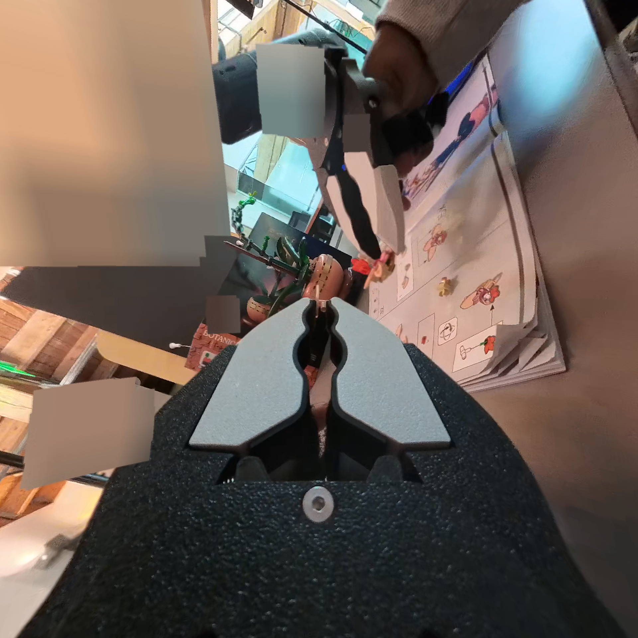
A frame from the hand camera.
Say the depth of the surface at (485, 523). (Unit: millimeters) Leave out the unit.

49

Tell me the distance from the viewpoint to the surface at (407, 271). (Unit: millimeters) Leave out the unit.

258

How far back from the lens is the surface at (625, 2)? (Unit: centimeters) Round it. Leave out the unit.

21

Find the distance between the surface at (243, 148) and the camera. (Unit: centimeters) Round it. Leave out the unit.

498

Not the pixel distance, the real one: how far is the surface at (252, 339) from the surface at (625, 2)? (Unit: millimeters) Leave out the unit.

387

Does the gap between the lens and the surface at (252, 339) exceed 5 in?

no

